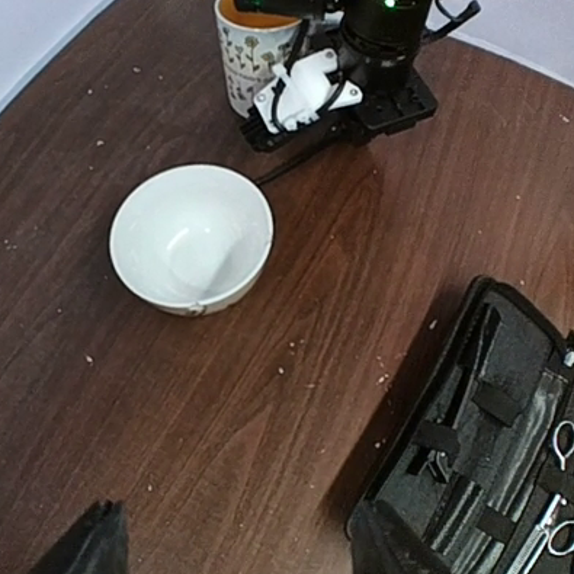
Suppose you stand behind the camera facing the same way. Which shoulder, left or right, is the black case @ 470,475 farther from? left
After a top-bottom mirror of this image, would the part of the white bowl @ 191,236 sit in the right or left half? left
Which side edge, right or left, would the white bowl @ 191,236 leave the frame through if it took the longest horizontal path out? right
